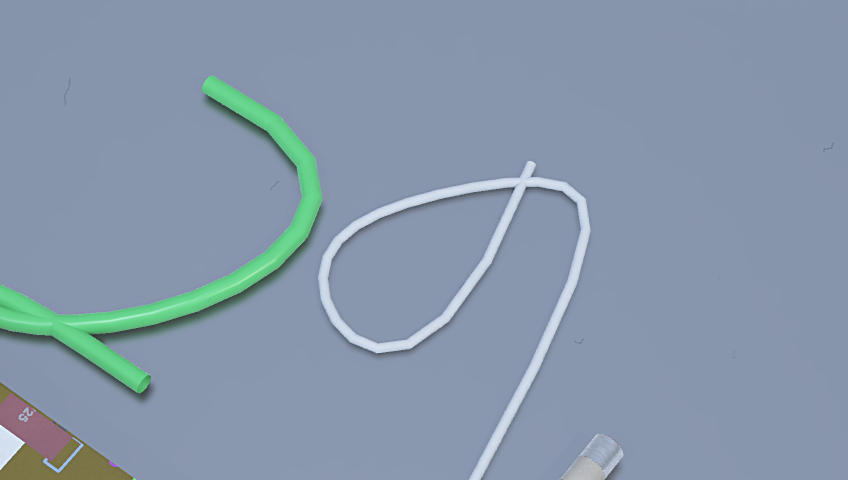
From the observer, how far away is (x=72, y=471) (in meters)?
0.654

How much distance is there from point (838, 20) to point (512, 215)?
138mm

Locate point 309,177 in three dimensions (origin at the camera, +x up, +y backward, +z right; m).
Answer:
(0.021, -0.725, -0.038)

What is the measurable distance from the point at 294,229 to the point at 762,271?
0.498ft

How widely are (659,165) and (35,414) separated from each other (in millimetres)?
221

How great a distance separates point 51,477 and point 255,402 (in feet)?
0.237

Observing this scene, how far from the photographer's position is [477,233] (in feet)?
2.366

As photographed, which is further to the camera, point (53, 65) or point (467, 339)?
point (53, 65)

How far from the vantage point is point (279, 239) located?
2.343ft

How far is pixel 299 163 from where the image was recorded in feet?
2.391

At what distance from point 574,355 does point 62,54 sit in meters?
0.208

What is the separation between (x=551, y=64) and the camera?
0.753m

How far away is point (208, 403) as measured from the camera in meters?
0.693

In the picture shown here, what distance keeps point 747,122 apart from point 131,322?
21.5 centimetres

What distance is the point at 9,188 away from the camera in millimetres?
733

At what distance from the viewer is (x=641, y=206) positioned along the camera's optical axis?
72.5cm

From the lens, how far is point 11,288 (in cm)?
71.4

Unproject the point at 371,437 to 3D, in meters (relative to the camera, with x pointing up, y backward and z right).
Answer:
(-0.061, -0.686, -0.016)

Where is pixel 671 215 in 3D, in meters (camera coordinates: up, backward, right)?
(0.008, -0.723, 0.081)

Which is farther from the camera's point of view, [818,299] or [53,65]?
[53,65]
